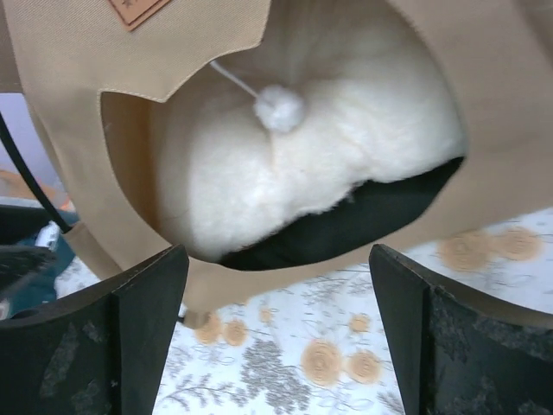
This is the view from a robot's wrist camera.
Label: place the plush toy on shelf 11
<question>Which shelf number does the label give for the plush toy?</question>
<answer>The label gives shelf 11.</answer>
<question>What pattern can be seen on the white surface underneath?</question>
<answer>Grey sprigs and tan round shapes</answer>
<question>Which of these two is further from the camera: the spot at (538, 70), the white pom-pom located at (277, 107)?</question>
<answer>the white pom-pom located at (277, 107)</answer>
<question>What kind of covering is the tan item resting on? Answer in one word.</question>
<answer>Tablecloth</answer>
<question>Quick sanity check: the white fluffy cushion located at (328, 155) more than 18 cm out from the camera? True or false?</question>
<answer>true</answer>
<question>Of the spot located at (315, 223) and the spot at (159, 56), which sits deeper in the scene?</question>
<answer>the spot located at (315, 223)</answer>
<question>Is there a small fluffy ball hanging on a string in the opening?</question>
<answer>Yes, a small fluffy ball hangs on a string there.</answer>
